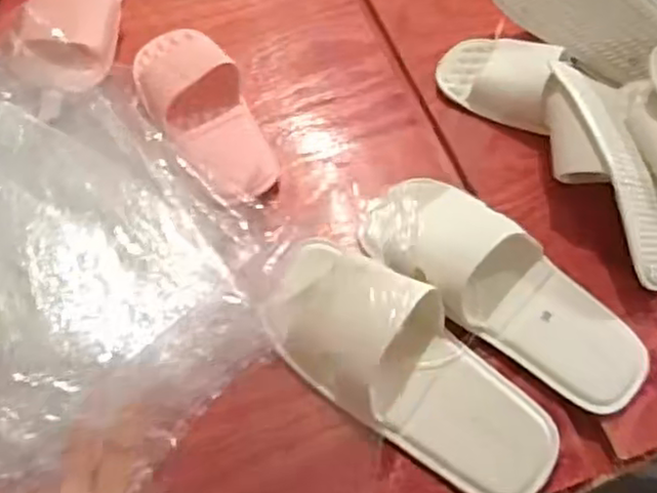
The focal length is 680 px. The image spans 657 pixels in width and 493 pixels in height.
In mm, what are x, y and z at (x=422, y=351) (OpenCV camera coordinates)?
(79, 87, 574)

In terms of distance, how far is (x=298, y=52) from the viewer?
74.9 cm

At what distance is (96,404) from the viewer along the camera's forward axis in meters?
0.56

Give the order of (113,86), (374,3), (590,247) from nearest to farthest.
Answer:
(590,247) < (113,86) < (374,3)

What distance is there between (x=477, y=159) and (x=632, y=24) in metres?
0.20

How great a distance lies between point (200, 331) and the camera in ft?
1.95

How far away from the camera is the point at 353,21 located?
0.76 meters

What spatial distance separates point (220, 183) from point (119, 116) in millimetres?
126

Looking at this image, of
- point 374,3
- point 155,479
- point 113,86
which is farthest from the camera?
point 374,3

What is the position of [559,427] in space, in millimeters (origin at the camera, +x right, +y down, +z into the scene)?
(187, 146, 556)

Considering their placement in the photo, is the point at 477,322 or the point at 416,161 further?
the point at 416,161

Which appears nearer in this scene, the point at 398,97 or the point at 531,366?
the point at 531,366

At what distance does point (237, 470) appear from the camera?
1.826 feet

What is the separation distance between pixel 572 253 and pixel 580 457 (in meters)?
0.18

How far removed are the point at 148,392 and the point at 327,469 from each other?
0.16m

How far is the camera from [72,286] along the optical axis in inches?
23.91

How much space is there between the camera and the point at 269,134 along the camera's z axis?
69.8 cm

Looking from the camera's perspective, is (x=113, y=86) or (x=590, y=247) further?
(x=113, y=86)

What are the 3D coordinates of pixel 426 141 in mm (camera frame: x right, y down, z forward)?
(99, -106, 685)

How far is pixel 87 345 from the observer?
1.899ft

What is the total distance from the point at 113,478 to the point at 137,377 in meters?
0.11

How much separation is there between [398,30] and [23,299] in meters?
0.48

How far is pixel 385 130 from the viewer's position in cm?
69.3
